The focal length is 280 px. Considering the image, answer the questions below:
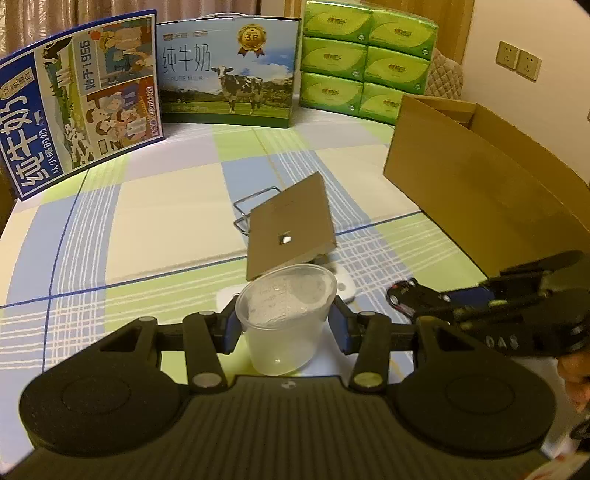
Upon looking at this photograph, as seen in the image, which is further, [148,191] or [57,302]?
[148,191]

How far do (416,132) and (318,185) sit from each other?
163mm

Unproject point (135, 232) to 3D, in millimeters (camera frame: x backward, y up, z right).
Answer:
(-264, 1, -164)

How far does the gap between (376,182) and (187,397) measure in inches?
14.19

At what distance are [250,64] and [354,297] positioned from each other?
0.38 meters

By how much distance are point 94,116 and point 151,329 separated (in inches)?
14.99

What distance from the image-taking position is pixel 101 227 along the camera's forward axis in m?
0.26

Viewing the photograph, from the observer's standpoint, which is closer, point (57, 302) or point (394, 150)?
point (57, 302)

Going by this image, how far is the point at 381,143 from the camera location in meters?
0.46

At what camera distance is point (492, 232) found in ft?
0.77

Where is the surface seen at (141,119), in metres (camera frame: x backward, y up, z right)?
(-0.359, 0.179, -0.230)

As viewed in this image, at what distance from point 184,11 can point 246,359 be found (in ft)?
4.53

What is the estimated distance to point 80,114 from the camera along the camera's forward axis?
28.3 centimetres

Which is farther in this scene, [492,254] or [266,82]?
[266,82]

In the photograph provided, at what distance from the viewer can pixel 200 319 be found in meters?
0.10

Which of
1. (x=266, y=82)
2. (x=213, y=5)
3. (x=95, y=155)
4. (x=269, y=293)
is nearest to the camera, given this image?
(x=269, y=293)

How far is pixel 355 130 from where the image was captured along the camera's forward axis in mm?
490

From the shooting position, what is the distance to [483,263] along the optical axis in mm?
255

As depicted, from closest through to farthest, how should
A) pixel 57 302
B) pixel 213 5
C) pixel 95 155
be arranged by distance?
pixel 57 302 → pixel 95 155 → pixel 213 5

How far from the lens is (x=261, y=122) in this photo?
455mm

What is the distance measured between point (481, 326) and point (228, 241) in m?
0.23

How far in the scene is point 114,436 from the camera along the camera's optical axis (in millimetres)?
35

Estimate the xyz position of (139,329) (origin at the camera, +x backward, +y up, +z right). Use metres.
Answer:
(-0.082, -0.033, -0.052)
